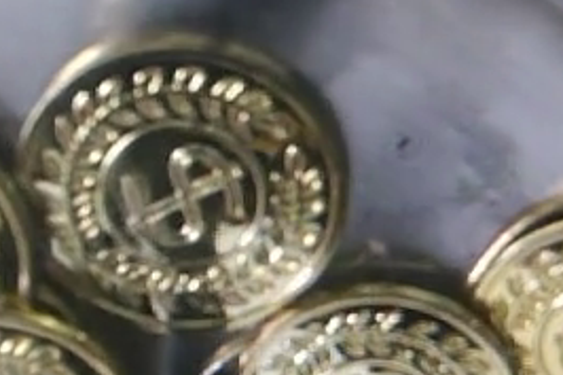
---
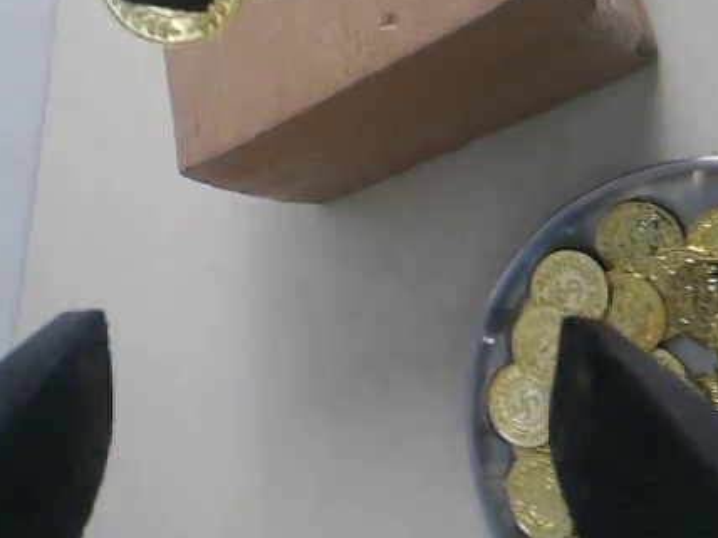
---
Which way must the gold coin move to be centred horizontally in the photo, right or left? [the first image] right
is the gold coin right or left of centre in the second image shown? right
